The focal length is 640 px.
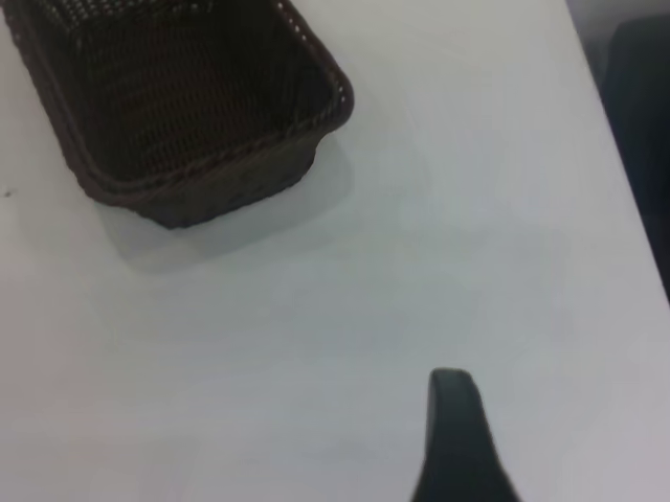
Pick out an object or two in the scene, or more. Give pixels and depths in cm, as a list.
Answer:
- black basket [179,105]: 55.0 cm

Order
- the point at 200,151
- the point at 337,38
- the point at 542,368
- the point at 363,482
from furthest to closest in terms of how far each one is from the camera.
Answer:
the point at 337,38, the point at 200,151, the point at 542,368, the point at 363,482

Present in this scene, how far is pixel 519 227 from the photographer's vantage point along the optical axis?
52.6cm

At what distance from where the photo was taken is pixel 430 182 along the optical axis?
545 mm

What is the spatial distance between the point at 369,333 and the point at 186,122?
237mm

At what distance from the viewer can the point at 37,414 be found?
0.425m

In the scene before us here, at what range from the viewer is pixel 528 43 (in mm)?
645

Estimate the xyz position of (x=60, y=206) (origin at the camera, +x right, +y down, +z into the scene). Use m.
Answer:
(-0.213, -0.040, 0.509)

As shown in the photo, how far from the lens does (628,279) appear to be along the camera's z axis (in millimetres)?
507

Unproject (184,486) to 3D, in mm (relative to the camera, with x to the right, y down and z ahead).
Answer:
(-92, 147, 407)

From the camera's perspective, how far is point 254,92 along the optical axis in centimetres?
56.0

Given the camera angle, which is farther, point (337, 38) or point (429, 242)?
point (337, 38)

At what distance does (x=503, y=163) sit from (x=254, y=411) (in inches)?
11.96

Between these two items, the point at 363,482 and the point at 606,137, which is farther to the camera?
the point at 606,137

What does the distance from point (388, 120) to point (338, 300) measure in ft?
0.627

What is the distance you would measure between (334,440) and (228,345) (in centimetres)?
10.1

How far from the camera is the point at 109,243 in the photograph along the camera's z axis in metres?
0.494

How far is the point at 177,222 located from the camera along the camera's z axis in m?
0.481
